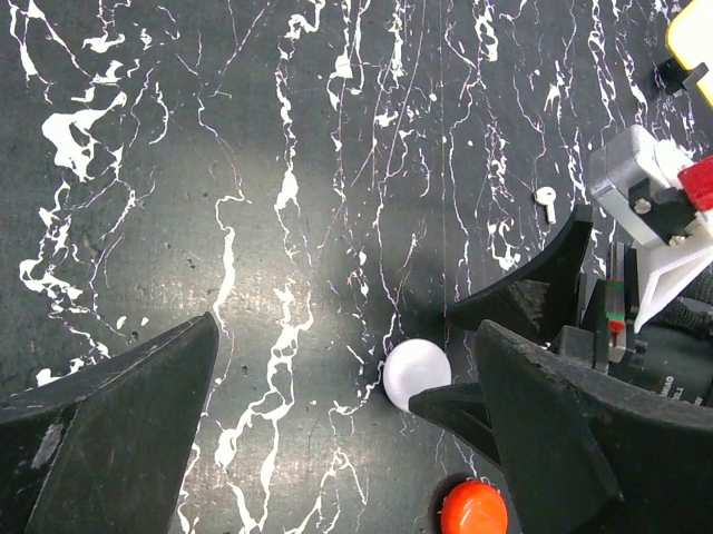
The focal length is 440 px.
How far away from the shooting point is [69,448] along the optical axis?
0.074 m

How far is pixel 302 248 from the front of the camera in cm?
28.7

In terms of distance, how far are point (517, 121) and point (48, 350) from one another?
0.393 m

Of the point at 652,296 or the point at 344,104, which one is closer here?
the point at 652,296

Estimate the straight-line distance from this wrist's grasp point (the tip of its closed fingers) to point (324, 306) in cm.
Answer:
14.0

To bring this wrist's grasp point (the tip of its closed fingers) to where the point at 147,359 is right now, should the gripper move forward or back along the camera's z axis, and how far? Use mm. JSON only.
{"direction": "back", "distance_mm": 47}

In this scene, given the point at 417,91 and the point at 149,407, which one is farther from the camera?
the point at 417,91

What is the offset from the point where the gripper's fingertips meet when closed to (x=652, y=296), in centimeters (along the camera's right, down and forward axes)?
(13.0, -0.8, 3.3)

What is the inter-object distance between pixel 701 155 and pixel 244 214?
0.558 m

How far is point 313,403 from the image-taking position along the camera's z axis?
27.5cm

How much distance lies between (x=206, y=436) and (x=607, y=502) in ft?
0.729

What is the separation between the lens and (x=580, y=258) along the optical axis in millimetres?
252

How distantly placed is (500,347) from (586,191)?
367 millimetres

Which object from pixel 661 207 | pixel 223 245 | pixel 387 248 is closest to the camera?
pixel 661 207

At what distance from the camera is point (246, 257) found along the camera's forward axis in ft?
0.889

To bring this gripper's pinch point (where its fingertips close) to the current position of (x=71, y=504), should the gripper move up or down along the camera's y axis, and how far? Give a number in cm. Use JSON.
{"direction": "down", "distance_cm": 2.2}

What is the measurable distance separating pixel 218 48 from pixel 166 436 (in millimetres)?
258

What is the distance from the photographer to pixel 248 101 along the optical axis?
0.287 m

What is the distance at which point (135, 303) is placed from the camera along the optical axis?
0.241 m

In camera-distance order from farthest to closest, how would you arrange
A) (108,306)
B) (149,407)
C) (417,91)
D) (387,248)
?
(417,91)
(387,248)
(108,306)
(149,407)

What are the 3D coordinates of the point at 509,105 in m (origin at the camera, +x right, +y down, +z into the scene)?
(0.146, -0.149, 0.392)

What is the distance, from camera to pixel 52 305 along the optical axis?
225 millimetres

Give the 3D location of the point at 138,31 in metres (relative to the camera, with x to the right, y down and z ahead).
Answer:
(-0.128, -0.146, 0.263)

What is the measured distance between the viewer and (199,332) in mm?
136

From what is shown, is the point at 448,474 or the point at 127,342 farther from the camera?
the point at 448,474

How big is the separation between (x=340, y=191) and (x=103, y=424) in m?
0.241

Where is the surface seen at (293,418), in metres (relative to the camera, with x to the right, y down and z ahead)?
(-0.034, 0.092, 0.268)
